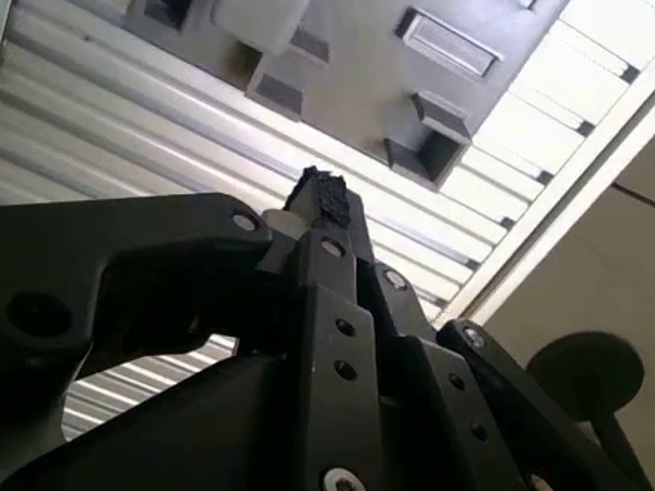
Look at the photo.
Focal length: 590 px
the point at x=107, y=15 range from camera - 0.33 meters
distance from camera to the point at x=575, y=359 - 1.56 meters
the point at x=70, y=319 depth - 0.07 meters
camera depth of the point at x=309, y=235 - 0.12 meters
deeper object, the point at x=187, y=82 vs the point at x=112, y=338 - the point at x=187, y=82
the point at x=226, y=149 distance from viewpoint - 0.38 meters
